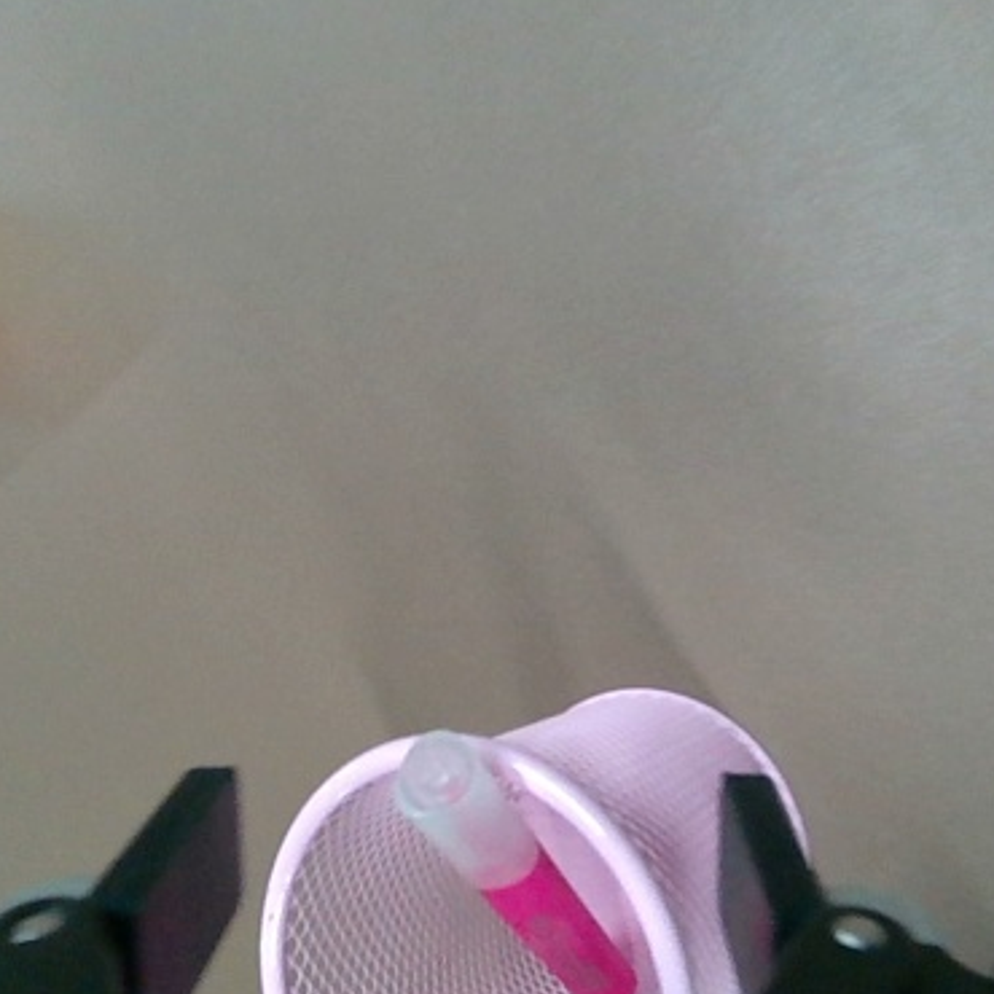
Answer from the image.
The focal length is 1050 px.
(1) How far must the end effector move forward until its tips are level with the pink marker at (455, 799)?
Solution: 0.9 cm more.
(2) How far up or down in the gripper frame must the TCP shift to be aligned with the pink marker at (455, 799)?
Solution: Offset is 0.5 cm up.
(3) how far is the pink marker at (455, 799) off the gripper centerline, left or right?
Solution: Probably 0.4 cm left.
